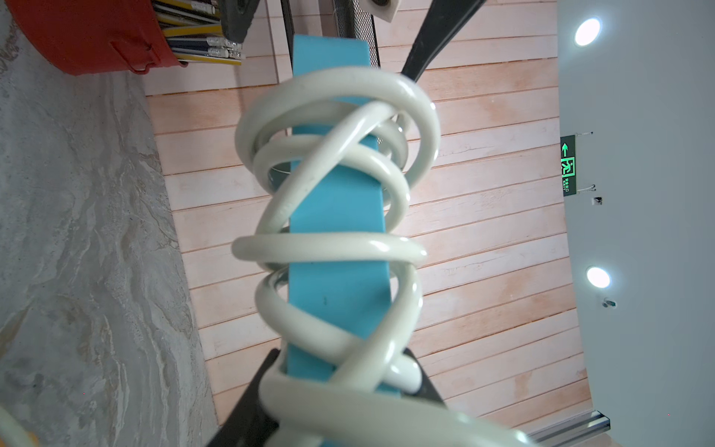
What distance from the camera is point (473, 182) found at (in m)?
0.642

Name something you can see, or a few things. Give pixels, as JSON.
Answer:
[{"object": "cord", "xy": [329, 247]}]

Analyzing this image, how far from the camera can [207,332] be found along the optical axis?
1.675 feet

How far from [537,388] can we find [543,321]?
0.162 metres

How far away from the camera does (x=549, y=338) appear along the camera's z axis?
67.4cm

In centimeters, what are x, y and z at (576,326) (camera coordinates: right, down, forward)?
(64.5, 27.2, 68.9)

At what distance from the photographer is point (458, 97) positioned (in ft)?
1.979

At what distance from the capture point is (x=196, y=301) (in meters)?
0.504

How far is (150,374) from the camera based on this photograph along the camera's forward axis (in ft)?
1.037

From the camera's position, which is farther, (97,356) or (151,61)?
(151,61)

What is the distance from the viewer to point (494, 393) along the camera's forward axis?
64.2cm

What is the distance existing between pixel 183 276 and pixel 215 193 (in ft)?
0.523

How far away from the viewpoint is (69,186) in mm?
247

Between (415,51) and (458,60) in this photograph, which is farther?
(458,60)

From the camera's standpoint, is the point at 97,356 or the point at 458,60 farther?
the point at 458,60

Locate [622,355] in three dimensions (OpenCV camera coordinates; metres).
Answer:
(1.358, 0.608, 1.212)

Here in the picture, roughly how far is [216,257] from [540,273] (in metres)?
0.817

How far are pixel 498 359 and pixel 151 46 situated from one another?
2.885ft
